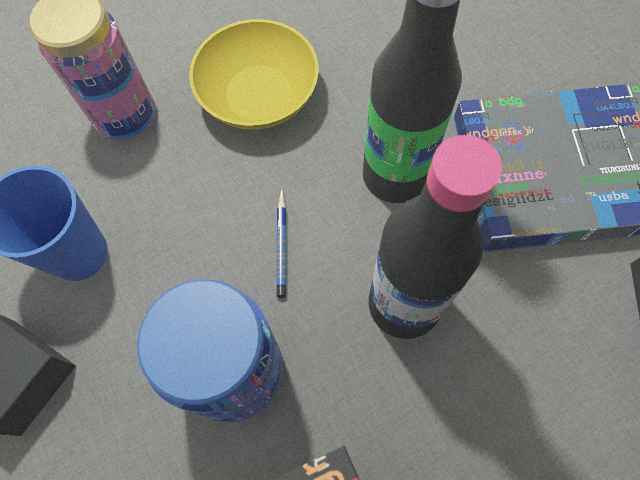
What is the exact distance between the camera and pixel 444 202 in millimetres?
255

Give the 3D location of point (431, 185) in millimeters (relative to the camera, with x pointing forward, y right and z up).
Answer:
(256, 51, 25)

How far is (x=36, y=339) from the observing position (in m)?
0.442

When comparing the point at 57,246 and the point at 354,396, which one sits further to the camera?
the point at 354,396

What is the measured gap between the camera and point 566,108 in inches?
19.49

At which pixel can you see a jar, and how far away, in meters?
(210,351), 0.331 meters

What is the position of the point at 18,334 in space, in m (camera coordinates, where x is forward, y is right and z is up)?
(0.415, -0.222, -0.070)

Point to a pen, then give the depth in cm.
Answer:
(281, 249), 47.3 cm

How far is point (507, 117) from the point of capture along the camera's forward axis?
19.41 inches

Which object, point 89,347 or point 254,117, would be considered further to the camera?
point 254,117

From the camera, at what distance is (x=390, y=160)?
1.414 ft

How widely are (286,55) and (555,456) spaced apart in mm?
414

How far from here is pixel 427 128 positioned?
38.7 cm

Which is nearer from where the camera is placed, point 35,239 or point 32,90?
point 35,239

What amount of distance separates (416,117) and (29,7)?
0.455 metres

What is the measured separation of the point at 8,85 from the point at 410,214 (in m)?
0.454

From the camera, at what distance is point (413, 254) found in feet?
1.011

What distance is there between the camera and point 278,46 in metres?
0.540

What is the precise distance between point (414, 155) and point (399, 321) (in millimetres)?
123
